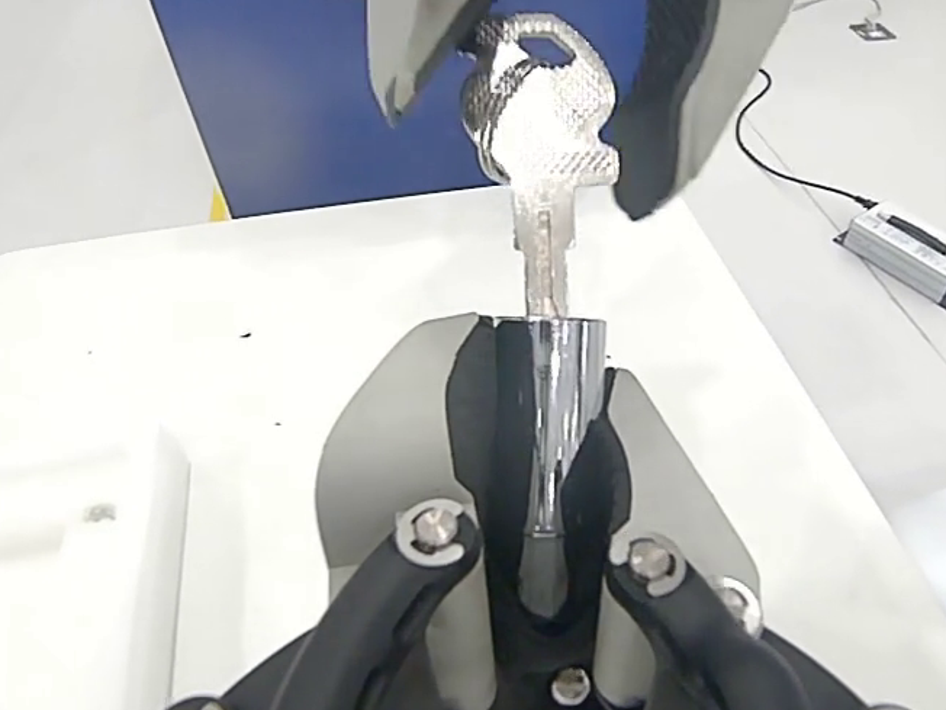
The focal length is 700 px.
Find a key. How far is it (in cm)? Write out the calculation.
Location: (536, 118)
Opposite edges: (483, 166), (617, 163)
Apparent span = √((617 - 483)² + (166 - 163)²) = 134 px
Real span ≈ 2.2 cm
Depth = focal length × real span / apparent span = 700 × 2.2 / 134 = 11.5 cm
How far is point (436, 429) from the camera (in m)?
0.095
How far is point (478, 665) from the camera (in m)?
0.093
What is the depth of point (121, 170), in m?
1.678
